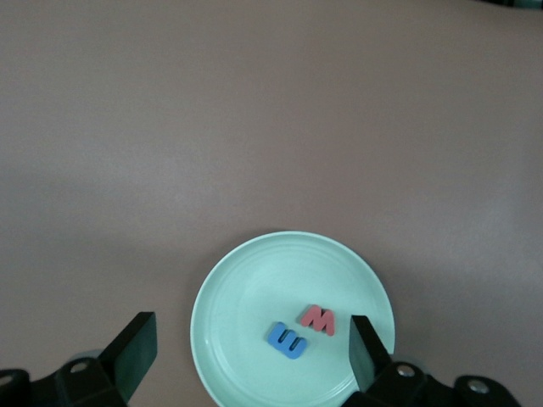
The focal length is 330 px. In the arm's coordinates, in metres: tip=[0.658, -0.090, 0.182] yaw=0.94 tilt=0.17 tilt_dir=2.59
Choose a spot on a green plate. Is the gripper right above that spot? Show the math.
Green plate: pixel (268, 280)
Where the gripper would land: (267, 281)
Gap right in the image: about 0.001 m
Gap up in the image: about 0.001 m
Image right, in the arm's axes = (cos(yaw), sin(yaw)) = (cos(0.94), sin(0.94)) = (0.590, 0.808)
Image up, in the arm's axes = (-sin(yaw), cos(yaw)) = (-0.808, 0.590)
Move = gap right * image right + gap up * image up = 0.001 * (0.590, 0.808) + 0.001 * (-0.808, 0.590) = (0.000, 0.001) m
Goal = tip + move = (0.658, -0.090) + (0.000, 0.001) = (0.658, -0.089) m
Length of the move = sqrt(0.000^2 + 0.001^2) = 0.001 m
Lined up (within 0.02 m)? 0.001 < 0.02, so yes
